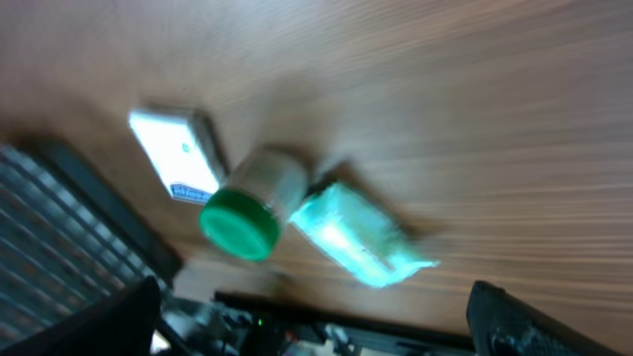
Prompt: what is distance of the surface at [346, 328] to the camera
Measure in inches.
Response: 18.5 inches

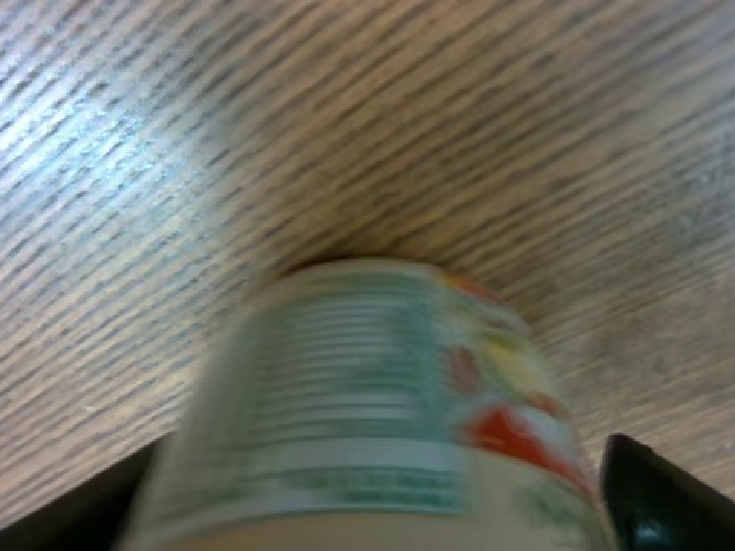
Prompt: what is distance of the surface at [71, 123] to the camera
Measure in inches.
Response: 3.1 inches

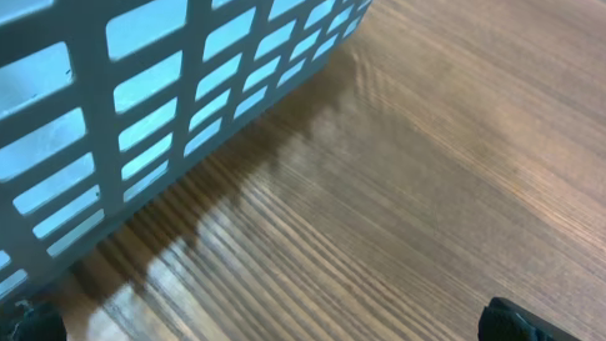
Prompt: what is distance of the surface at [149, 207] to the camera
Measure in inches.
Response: 9.0 inches

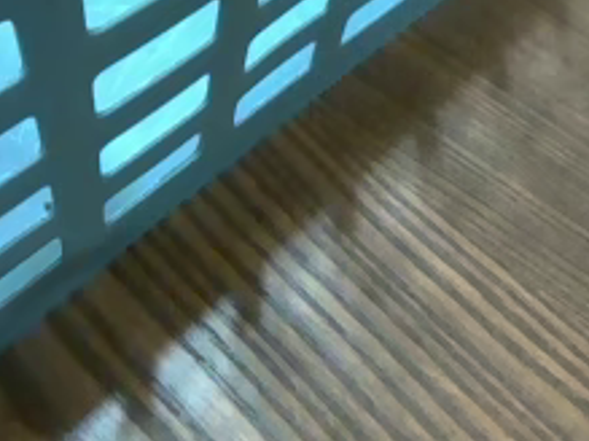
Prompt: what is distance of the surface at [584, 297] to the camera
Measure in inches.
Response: 9.5 inches

